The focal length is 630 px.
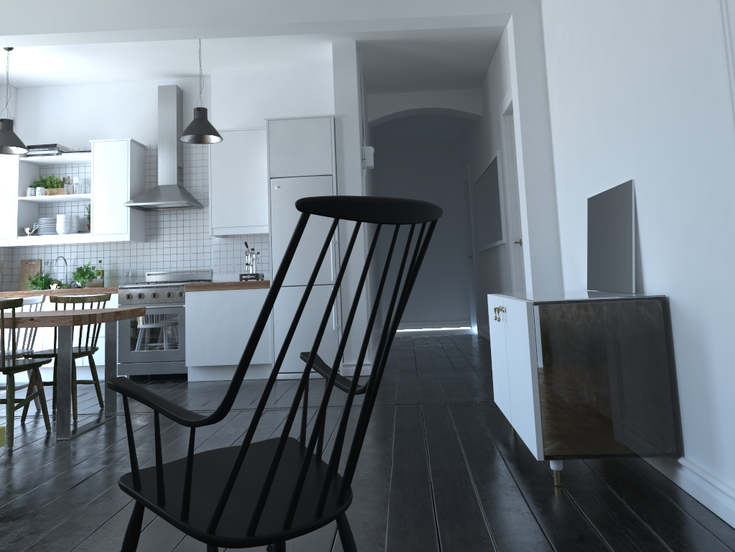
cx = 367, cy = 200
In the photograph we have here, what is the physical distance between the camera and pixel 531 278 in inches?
166

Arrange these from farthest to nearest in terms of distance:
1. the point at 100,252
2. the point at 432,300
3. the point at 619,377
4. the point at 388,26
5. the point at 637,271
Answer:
the point at 432,300, the point at 619,377, the point at 100,252, the point at 388,26, the point at 637,271

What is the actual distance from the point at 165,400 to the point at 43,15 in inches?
164

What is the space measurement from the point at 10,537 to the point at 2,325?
1645 millimetres

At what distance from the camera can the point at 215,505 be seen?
1447mm

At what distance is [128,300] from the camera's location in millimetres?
5948

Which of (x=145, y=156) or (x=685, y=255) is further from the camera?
(x=145, y=156)

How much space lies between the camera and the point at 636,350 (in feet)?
25.4

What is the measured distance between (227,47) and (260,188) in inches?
54.5

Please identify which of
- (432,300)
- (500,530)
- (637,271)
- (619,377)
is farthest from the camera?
(432,300)

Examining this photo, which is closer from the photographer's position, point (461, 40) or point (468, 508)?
point (468, 508)

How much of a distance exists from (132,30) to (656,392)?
707cm

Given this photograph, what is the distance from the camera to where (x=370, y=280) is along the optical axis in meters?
6.63

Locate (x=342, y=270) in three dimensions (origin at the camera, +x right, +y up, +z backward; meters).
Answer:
(-0.05, -0.13, -1.21)

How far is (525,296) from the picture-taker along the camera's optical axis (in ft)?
5.86

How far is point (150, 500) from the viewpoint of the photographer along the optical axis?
56.7 inches

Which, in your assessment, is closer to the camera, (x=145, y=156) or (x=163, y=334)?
(x=163, y=334)

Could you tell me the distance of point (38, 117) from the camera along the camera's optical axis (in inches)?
272

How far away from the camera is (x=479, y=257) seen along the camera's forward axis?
28.7 ft

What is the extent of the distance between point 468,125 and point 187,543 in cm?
779

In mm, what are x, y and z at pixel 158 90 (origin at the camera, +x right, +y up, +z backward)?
(-2207, 1162, -6666)

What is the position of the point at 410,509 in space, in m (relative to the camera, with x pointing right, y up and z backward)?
(0.16, -1.14, -2.34)

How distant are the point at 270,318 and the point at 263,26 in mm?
2572
